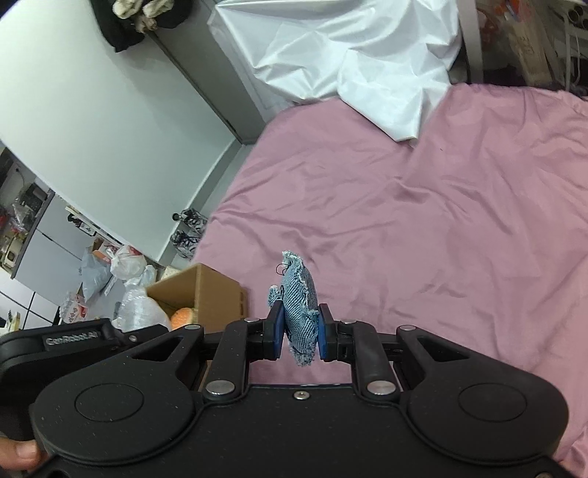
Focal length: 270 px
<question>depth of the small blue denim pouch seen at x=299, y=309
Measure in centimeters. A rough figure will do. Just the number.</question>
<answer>13</answer>
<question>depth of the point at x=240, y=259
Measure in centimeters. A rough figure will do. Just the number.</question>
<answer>44</answer>
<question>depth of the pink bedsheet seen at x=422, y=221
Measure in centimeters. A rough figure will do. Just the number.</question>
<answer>31</answer>
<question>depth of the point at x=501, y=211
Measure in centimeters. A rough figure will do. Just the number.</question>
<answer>25</answer>
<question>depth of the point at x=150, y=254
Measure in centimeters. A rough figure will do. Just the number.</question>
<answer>131</answer>
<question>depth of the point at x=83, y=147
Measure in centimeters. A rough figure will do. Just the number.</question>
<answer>92</answer>
